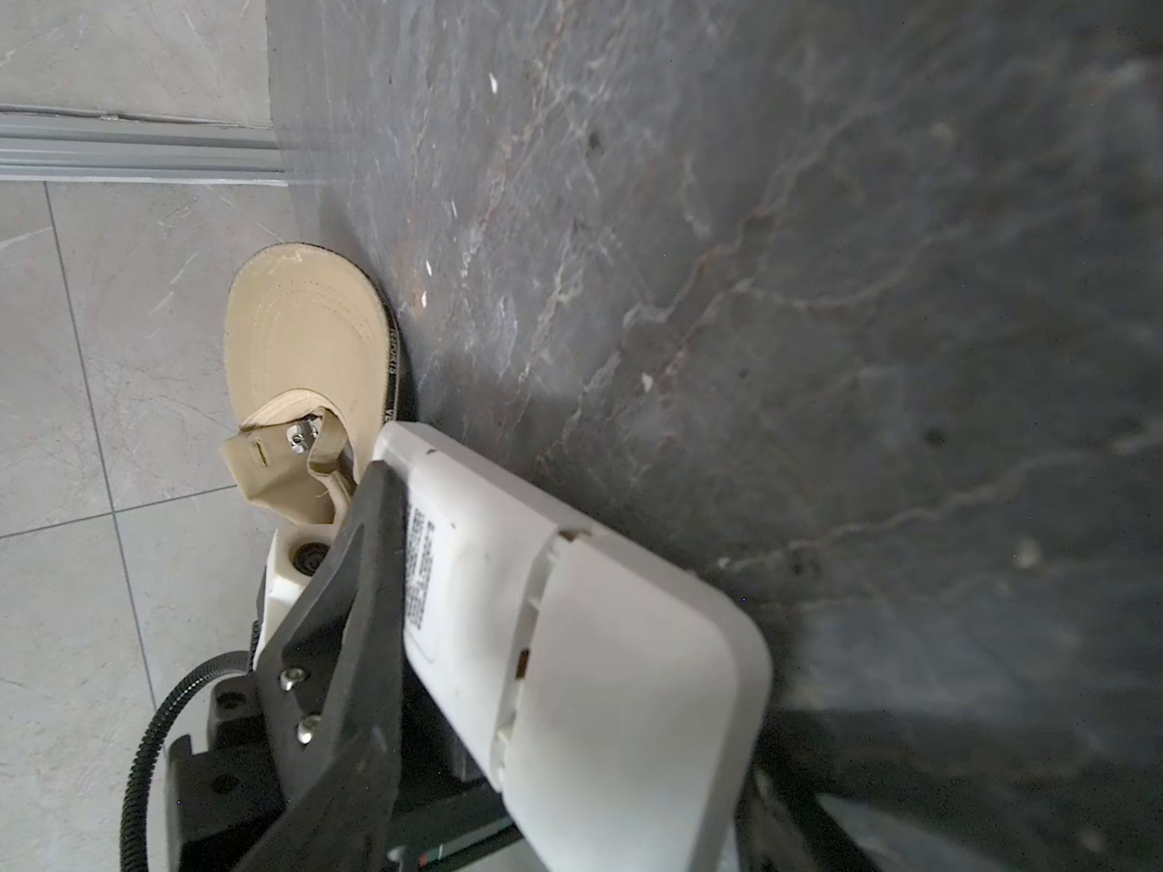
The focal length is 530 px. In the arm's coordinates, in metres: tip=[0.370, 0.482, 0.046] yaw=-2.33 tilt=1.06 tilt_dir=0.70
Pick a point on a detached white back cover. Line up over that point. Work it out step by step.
Detached white back cover: pixel (591, 665)
Where the gripper would land: (556, 755)
Gap right in the picture ≈ 0.004 m
Gap up in the picture ≈ 0.020 m
Picture right, in the arm's axes = (cos(yaw), sin(yaw)) = (cos(-2.33), sin(-2.33)) = (-0.688, -0.725)
Picture up, in the arm's axes = (-sin(yaw), cos(yaw)) = (0.725, -0.688)
Move = gap right × picture right + gap up × picture up = 0.004 × (-0.688, -0.725) + 0.020 × (0.725, -0.688) = (0.012, -0.017) m
Target = tip + move = (0.370, 0.482) + (0.012, -0.017) = (0.382, 0.465) m
Length of the move = √(0.012² + (-0.017)²) = 0.021 m
Already lined up (within 0.02 m)? 0.021 ≥ 0.02, so no
